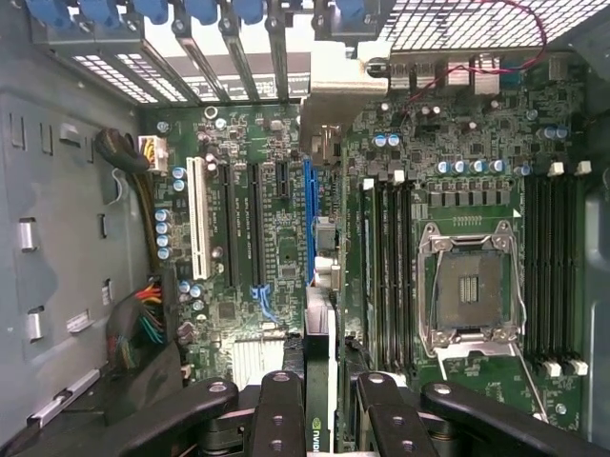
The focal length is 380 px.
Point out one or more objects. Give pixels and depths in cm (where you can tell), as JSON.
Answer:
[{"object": "motherboard", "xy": [258, 285], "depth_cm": 27.5}, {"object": "CPU socket", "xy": [469, 285], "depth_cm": 28.1}, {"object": "gpu", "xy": [318, 419]}]

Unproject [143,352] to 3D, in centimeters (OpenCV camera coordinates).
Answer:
(-9.9, 7.4, 23.0)

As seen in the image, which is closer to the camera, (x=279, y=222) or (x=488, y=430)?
(x=488, y=430)

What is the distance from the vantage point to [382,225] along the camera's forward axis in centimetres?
27.6

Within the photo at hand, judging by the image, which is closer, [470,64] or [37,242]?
[37,242]

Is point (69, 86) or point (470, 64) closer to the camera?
point (69, 86)

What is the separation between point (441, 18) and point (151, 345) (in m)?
0.259

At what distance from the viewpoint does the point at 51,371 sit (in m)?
0.166

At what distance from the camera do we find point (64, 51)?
0.552 feet

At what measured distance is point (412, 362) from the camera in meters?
0.283

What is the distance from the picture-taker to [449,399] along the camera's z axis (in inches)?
3.66

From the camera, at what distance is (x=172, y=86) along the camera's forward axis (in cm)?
22.8

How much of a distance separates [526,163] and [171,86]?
0.254m

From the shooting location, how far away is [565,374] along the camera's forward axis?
10.79 inches

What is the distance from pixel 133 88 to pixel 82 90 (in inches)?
1.26

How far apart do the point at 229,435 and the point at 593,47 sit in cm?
27.5

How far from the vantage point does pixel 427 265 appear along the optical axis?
280 millimetres

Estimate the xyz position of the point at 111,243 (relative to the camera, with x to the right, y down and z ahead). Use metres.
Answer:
(-0.116, 0.006, 0.225)
